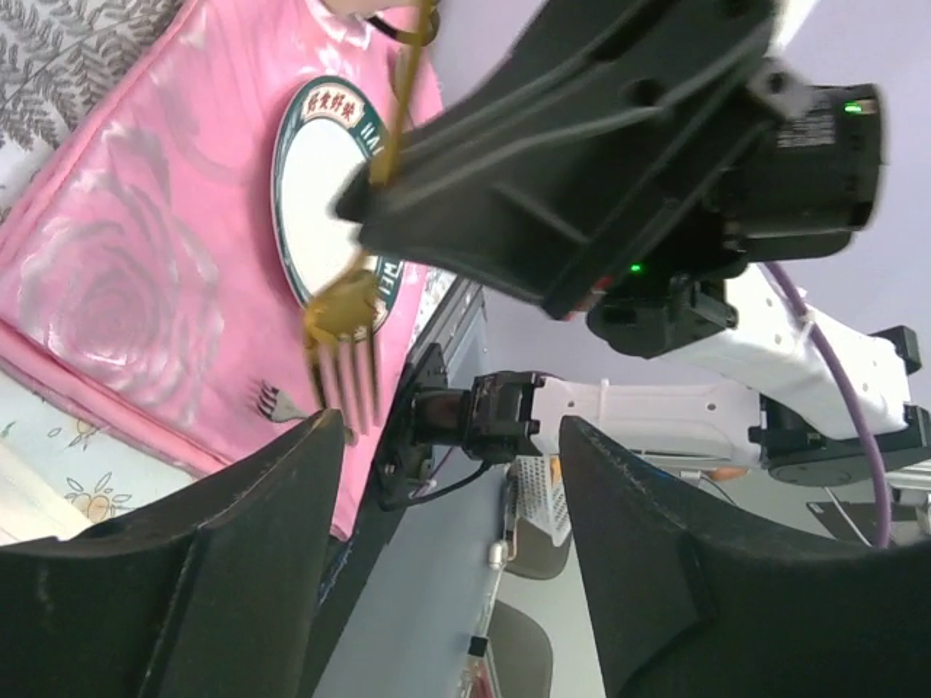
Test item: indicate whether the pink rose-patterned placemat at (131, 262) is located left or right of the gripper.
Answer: That's left.
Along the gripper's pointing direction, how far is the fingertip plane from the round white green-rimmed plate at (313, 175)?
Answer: I'd say 289 millimetres.
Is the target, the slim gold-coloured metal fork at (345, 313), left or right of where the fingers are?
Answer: Left, judging by the image.
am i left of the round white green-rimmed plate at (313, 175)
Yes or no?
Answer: no
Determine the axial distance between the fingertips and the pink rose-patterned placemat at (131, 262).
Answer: 125 millimetres more.
